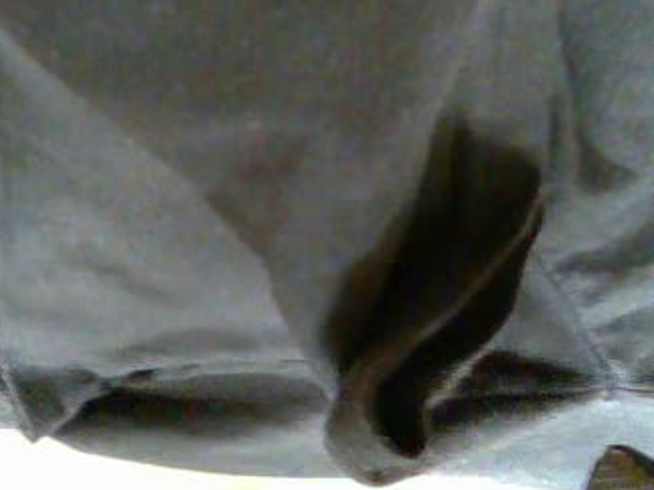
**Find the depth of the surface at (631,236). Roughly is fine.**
16 centimetres

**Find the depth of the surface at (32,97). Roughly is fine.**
16 centimetres

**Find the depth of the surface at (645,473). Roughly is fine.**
8 centimetres

